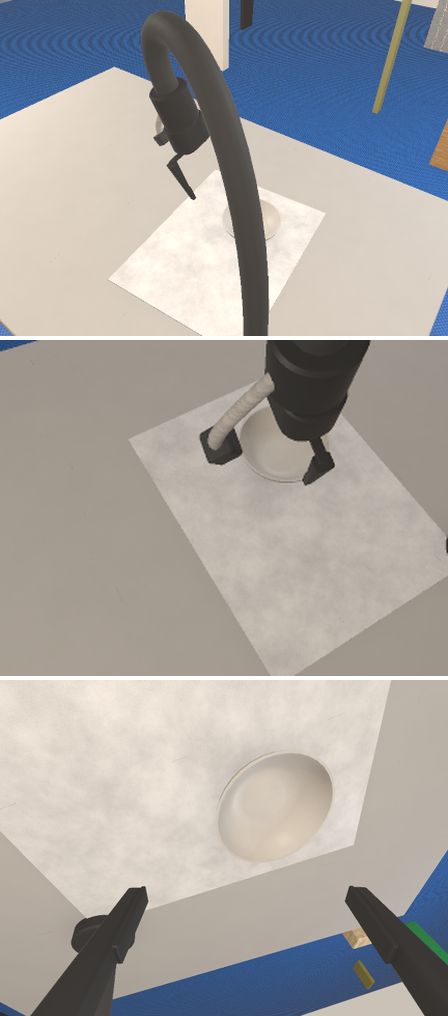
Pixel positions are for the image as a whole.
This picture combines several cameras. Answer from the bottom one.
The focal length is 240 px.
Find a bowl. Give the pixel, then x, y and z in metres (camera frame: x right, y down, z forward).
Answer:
(274,806), at (0.066, -0.054, 0.313)

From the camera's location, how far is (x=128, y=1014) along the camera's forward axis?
2.325 m

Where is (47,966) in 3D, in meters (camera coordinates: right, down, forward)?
(-0.300, 0.201, 0.411)

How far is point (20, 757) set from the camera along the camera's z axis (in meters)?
0.218

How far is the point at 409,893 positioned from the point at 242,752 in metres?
0.556

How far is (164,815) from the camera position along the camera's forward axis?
0.288 m

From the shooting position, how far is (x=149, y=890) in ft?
1.170

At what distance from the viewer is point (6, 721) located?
0.200 meters

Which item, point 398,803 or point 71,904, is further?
point 398,803

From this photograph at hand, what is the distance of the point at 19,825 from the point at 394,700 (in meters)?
0.433

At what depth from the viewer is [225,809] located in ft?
0.935

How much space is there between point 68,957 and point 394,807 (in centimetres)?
59.1

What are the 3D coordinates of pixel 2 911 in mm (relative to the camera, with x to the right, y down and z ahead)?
(-294, 84, 319)

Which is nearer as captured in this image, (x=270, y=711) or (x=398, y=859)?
(x=270, y=711)

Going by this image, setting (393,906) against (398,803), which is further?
(393,906)

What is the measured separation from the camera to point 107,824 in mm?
277

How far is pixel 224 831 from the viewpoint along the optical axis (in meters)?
0.289

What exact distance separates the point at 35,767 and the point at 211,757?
0.168m
